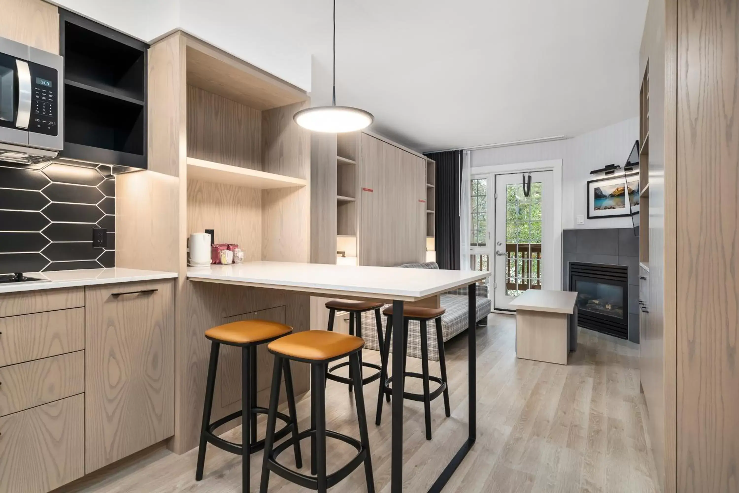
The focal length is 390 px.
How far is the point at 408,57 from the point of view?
2891 millimetres

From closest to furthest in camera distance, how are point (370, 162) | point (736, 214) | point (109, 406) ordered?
1. point (736, 214)
2. point (109, 406)
3. point (370, 162)

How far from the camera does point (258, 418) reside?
2.38 meters

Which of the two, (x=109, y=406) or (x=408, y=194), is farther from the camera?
(x=408, y=194)

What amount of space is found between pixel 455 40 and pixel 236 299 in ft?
7.31

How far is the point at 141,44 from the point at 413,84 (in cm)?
212

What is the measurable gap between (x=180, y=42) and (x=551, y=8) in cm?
207

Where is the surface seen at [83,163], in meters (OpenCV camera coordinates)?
(-1.47, -0.43, 1.98)

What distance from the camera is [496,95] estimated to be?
364cm

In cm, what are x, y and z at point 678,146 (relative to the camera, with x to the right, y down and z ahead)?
(118, -38, 147)

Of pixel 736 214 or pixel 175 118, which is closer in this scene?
pixel 736 214

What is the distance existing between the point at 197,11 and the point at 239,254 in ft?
4.45

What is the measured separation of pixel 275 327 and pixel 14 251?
1349 millimetres

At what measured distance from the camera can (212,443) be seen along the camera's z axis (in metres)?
1.72

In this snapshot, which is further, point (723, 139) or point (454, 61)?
point (454, 61)

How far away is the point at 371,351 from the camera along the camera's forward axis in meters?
3.79

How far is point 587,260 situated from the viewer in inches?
185

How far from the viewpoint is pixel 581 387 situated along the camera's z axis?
2.86m

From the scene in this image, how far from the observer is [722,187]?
1373 mm

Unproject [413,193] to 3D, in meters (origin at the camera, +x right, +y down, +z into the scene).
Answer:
(0.59, -0.71, 5.19)

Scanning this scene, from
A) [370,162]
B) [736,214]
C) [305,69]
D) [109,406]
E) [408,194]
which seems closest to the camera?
[736,214]

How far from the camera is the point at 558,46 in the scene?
8.88 ft

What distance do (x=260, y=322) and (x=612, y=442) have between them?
6.51 feet
